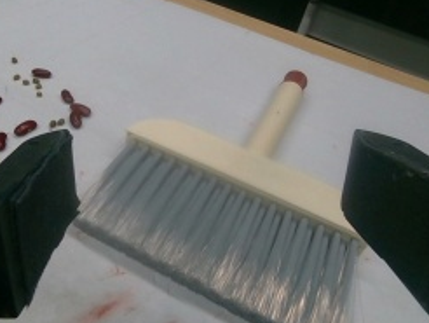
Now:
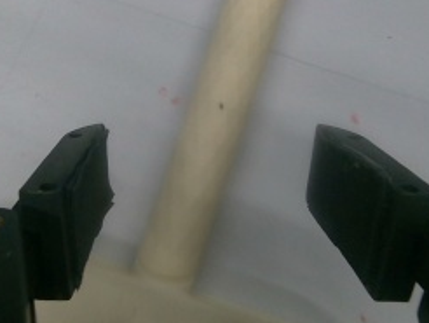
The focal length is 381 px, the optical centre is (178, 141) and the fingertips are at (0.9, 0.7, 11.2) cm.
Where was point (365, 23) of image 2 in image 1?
[341, 119]
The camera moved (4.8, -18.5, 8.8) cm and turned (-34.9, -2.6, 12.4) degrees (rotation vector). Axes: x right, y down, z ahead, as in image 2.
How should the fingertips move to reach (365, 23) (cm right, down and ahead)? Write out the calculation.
Same point in image 1: (341, 119)
Lens distortion: small
Without the rotation = (341, 119) rotated by (34.9, 2.6, -12.4) degrees = (375, -218)
Parallax in y = -218 - 23 = -241 px
Pixels from centre = -218 - 141 = -359 px
Depth = (focal length * move down - pixels from centre * move ahead) / parallax = (381 * (-18.5) - (-359) * 8.8) / (-241) = (-7048.5 - (-3159.2)) / (-241) = -3889.3 / (-241) = 16.1 cm
Right of the camera = (x - centre x) * depth / focal length = (365 - 178) * 16.1 / 381 = 7.9 cm
Down from the camera = (y - centre y) * depth / focal length = (23 - 141) * 16.1 / 381 = -5.0 cm
Offset = (right, down, depth) - fingertips = (7.9, -5.0, 16.1) - (0.9, 0.7, 11.2) = (7.0, -5.7, 4.9) cm
Would the fingertips close on that exact spot? no
